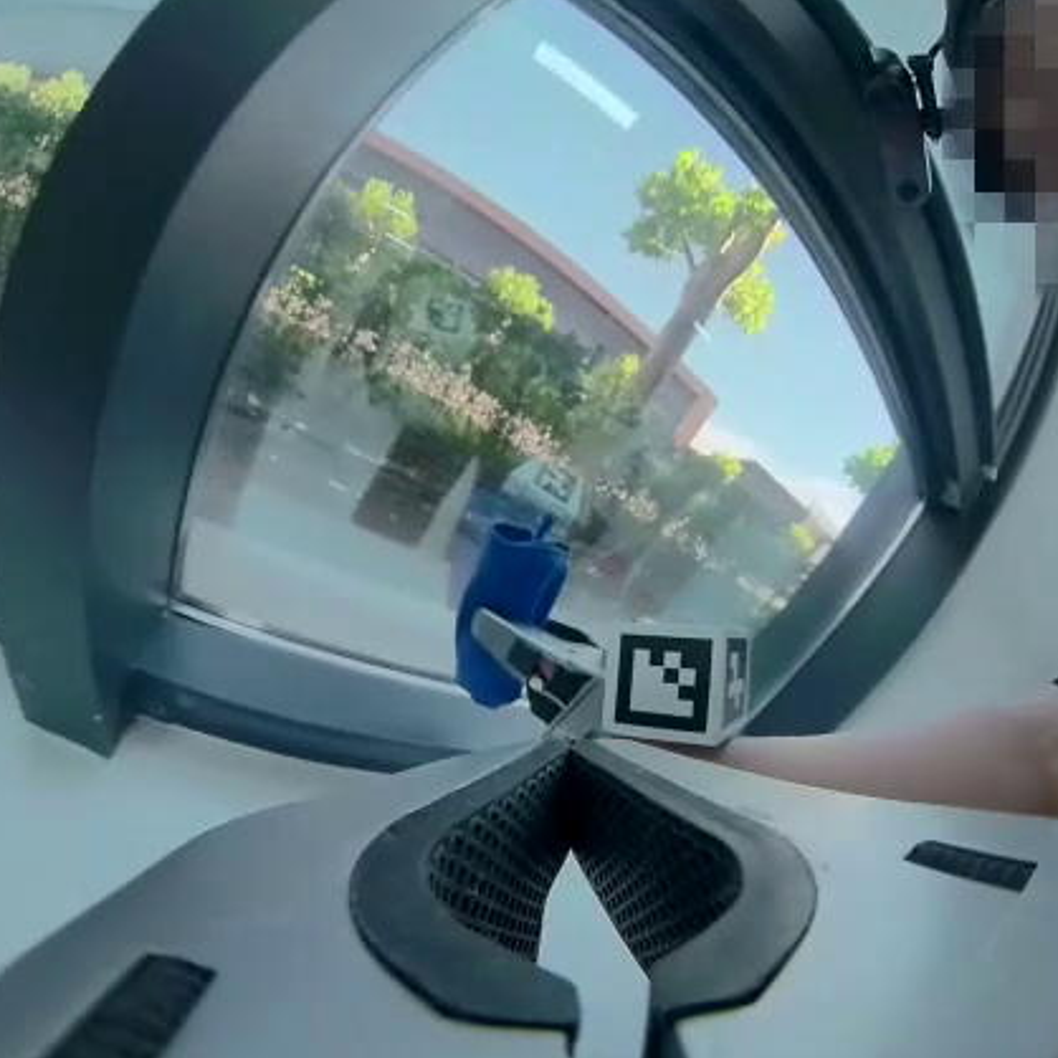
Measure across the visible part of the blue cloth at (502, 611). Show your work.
Real size: about 6.5 cm
Edge pixels: (462, 595), (539, 626)
Apparent size = sqrt((539 - 462)^2 + (626 - 595)^2) = 83 px
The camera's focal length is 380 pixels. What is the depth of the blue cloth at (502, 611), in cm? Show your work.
Depth = focal length * real size / apparent size = 380 * 6.5 / 83 = 29.8 cm
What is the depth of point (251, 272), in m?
0.152
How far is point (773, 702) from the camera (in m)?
0.664
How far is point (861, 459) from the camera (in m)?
0.497
